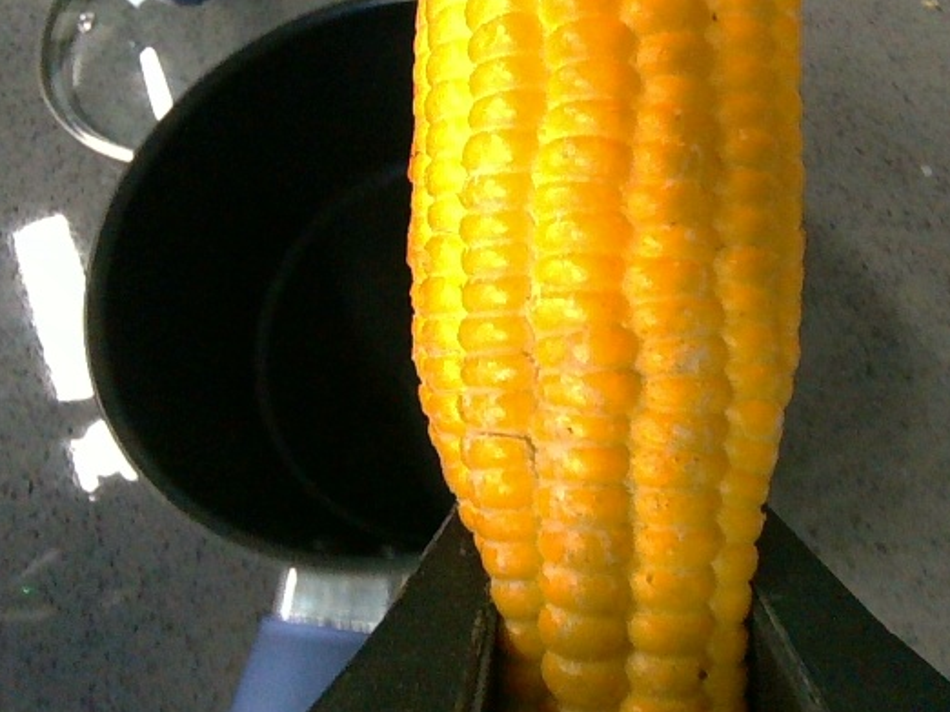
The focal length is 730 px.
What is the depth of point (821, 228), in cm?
28.4
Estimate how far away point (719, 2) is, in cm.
7.3
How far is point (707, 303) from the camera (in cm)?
6.9
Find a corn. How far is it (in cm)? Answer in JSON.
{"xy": [605, 170], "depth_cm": 6.9}
